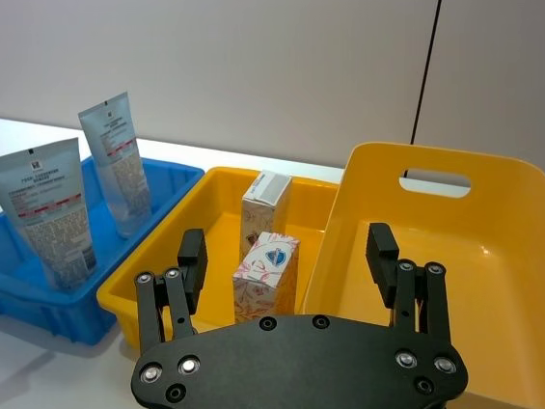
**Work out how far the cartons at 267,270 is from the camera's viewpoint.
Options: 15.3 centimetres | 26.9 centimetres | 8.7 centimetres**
26.9 centimetres

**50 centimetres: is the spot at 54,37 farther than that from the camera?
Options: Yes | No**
Yes

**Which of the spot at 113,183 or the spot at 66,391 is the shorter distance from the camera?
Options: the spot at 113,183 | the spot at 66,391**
the spot at 66,391

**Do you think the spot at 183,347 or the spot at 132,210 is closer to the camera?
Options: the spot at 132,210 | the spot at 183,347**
the spot at 183,347

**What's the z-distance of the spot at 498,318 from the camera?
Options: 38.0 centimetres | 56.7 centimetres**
38.0 centimetres

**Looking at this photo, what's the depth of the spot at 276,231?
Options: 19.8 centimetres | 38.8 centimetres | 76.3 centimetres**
38.8 centimetres

